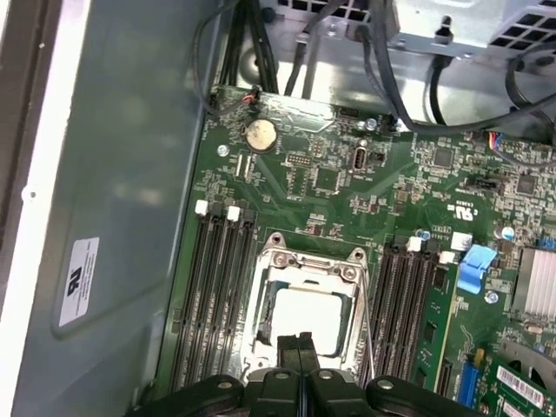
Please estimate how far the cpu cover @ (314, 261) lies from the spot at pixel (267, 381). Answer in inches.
4.9

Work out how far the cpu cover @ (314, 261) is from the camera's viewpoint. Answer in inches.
8.8

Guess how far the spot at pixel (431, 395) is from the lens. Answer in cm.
9.9

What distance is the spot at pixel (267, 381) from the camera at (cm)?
10.6

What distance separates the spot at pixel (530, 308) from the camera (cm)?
21.7

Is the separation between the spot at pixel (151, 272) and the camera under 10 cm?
no

